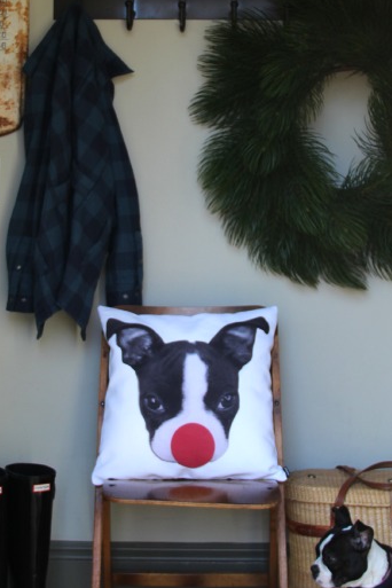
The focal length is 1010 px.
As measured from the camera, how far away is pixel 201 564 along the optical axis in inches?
117

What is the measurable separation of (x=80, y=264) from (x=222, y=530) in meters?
0.88

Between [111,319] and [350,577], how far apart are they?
895 millimetres

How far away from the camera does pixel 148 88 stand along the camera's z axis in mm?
2919

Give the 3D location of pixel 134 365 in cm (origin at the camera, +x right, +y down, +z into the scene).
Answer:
(-16, 18, 268)

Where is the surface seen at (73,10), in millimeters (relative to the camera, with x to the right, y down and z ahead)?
(-348, -806, 2825)

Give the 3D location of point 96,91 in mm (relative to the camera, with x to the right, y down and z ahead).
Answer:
(-279, -570, 2806)

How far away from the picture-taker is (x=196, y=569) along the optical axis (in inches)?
117

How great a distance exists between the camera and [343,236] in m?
2.77

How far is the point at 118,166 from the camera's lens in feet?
9.38

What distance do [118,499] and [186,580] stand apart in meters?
0.51

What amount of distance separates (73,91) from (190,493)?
3.75 feet

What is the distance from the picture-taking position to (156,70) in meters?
2.91

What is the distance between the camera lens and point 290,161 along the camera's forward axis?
110 inches

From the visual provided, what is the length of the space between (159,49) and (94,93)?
257 millimetres

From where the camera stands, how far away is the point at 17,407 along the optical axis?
297cm

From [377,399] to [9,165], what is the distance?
4.16 ft

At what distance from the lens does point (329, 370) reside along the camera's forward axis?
9.73 ft
